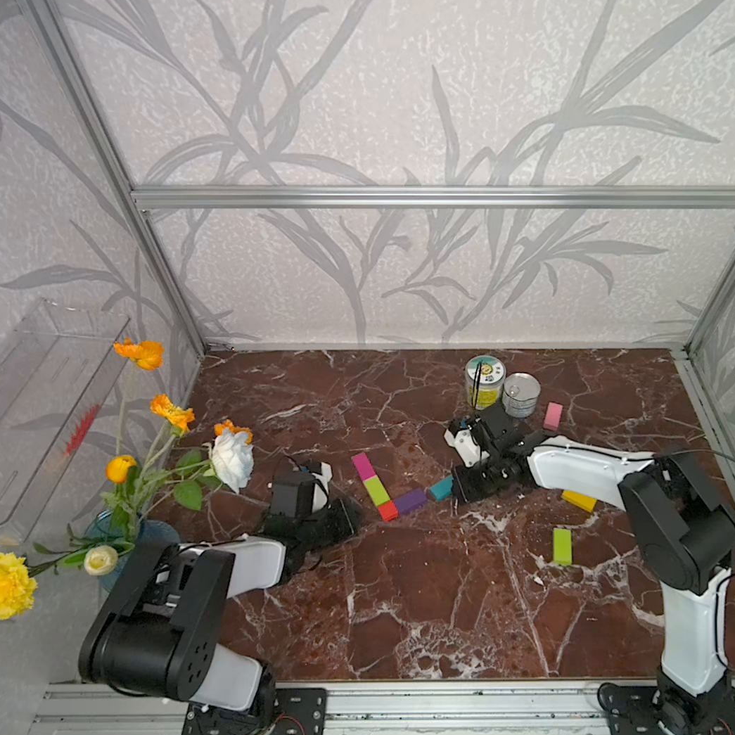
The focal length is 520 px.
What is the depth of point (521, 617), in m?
0.84
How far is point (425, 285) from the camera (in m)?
1.15
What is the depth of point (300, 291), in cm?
115.4
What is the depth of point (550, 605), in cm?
85.4
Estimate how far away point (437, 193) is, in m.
0.97
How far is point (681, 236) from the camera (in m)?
1.06
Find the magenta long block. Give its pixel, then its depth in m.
(364, 467), 1.006 m
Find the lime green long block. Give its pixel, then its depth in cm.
(380, 495), 97.3 cm
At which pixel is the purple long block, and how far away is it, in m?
(417, 499), 0.975 m
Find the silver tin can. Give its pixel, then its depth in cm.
(520, 392), 107.5 cm
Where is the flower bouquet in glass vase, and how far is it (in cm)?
(3, 584), 59.3 cm
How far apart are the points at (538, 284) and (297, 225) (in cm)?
52.7
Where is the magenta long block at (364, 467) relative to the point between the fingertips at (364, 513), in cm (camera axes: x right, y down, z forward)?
-0.7, -7.4, 6.3
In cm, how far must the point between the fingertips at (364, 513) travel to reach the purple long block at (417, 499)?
10.3
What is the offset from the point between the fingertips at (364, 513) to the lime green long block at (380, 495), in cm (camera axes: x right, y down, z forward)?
2.7, -2.6, 3.0
